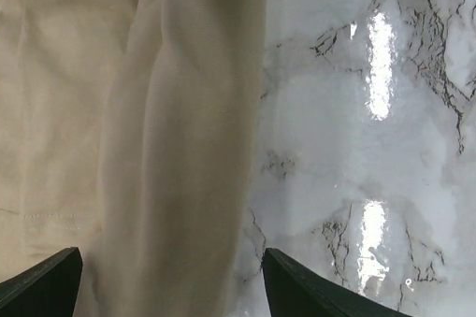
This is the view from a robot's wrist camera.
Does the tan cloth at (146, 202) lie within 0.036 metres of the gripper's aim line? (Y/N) Y.
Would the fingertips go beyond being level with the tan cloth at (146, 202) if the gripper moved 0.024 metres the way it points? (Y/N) Y.
